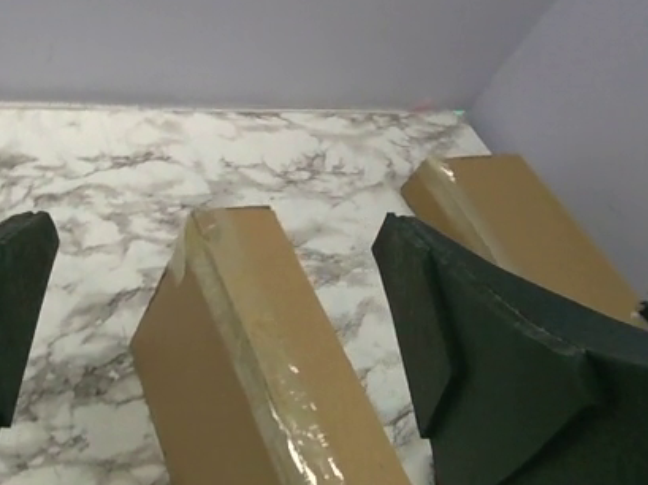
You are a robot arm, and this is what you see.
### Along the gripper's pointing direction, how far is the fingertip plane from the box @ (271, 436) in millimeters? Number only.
14

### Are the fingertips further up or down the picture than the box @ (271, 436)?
up

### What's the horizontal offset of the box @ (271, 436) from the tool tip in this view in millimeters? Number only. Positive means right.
+22

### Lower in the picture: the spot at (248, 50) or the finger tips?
the finger tips

